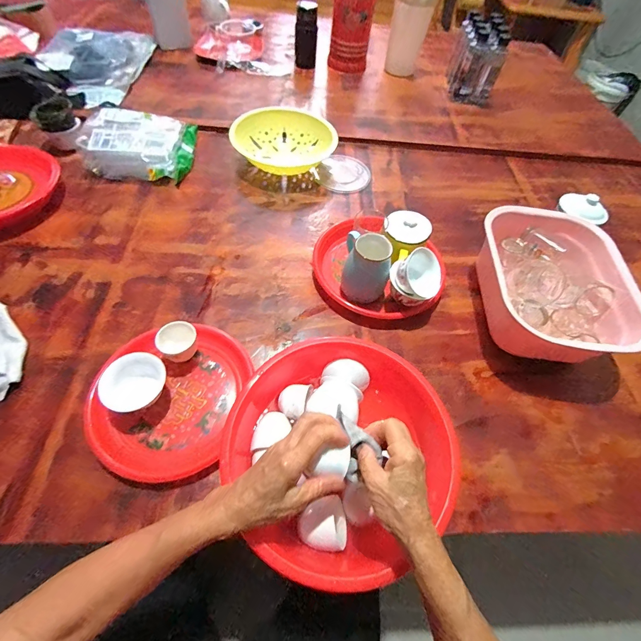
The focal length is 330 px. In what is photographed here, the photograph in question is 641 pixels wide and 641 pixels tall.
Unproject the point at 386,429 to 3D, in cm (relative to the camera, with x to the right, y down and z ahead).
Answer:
(7.1, 11.6, 35.3)

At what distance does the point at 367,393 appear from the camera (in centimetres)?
49.6

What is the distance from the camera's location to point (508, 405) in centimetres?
53.4

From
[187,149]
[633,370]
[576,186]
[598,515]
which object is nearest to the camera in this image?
[598,515]

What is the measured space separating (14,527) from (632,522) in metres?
0.796

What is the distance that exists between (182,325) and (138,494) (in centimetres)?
23.4

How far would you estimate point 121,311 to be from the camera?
576 millimetres

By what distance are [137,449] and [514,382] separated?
58.7cm

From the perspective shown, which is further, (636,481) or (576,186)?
(576,186)

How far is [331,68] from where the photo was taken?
1.096 meters

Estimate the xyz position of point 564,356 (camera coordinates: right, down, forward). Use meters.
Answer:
(0.420, 0.062, 0.570)

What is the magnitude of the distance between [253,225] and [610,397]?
2.378ft

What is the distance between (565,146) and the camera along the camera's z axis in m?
0.944

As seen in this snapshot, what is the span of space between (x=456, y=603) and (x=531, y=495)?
10.46 inches

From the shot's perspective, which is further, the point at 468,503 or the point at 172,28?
the point at 172,28

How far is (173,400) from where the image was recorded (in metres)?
0.495

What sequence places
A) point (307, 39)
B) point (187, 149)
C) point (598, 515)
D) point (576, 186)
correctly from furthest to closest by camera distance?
1. point (307, 39)
2. point (576, 186)
3. point (187, 149)
4. point (598, 515)

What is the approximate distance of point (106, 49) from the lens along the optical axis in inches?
36.03

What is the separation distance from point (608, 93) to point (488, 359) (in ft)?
7.518

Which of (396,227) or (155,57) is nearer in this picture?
(396,227)

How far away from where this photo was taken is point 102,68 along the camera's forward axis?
0.895 meters

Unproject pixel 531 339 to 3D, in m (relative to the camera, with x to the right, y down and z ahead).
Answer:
(0.376, 0.034, 0.590)

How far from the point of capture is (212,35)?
1.070 meters
